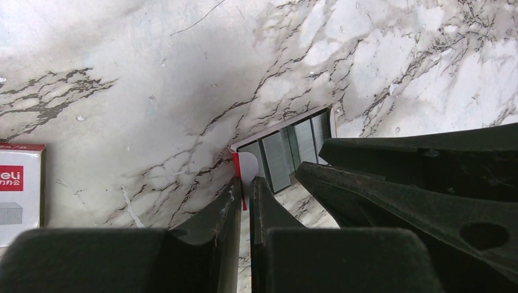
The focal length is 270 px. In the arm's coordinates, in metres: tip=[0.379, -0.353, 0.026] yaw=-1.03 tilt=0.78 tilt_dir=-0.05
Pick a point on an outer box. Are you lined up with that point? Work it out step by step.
Outer box: at (22, 157)
Where the gripper would land, going straight down: (241, 178)
Gap right in the picture ≈ -0.093 m
Gap up in the picture ≈ 0.028 m
Picture right, in the arm's axes = (cos(yaw), sin(yaw)) = (cos(-1.03), sin(-1.03)) = (0.515, -0.857)
Picture up, in the arm's axes = (-sin(yaw), cos(yaw)) = (0.857, 0.515)
Move = gap right * picture right + gap up * picture up = -0.093 * (0.515, -0.857) + 0.028 * (0.857, 0.515) = (-0.024, 0.094) m
Goal = tip + move = (0.379, -0.353) + (-0.024, 0.094) = (0.355, -0.259) m
Distance to move = sqrt((-0.024)^2 + 0.094^2) = 0.097 m
Lined up (within 0.02 m)? 0.097 >= 0.02, so no
